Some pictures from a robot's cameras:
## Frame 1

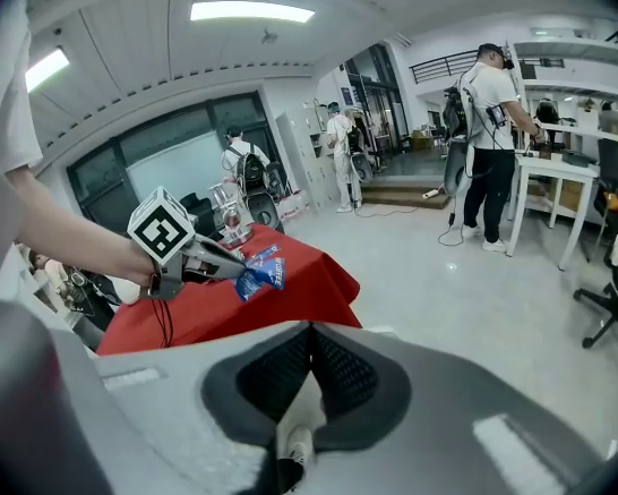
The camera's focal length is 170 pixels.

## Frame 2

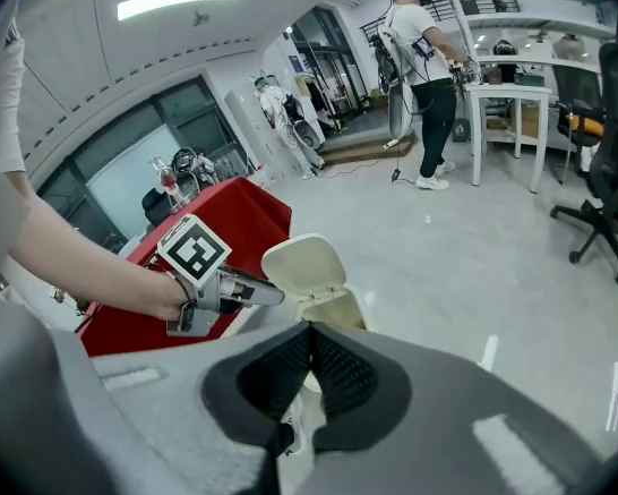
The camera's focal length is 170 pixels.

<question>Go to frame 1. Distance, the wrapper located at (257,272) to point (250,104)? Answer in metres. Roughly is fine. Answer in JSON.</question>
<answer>{"result_m": 3.7}</answer>
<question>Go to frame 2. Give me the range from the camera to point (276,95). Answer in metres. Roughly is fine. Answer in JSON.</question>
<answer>{"result_m": 1.9}</answer>
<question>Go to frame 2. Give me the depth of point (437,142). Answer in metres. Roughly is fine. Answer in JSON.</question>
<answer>{"result_m": 1.0}</answer>
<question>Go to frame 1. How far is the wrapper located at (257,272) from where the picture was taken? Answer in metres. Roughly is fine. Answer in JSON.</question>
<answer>{"result_m": 0.3}</answer>
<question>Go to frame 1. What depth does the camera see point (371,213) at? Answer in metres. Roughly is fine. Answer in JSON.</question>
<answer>{"result_m": 2.4}</answer>
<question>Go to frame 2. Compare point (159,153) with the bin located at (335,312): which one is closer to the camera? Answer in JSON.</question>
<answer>{"result": "bin located at (335,312)"}</answer>
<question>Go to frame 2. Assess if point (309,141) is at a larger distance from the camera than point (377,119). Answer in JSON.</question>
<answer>{"result": false}</answer>
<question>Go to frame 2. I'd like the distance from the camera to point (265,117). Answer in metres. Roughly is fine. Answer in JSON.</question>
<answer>{"result_m": 2.4}</answer>
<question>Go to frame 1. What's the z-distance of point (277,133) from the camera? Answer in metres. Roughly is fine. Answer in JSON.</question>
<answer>{"result_m": 2.7}</answer>
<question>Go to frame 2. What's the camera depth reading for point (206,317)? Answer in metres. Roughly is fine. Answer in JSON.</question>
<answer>{"result_m": 0.2}</answer>
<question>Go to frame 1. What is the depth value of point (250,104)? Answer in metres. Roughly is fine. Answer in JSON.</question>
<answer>{"result_m": 2.6}</answer>
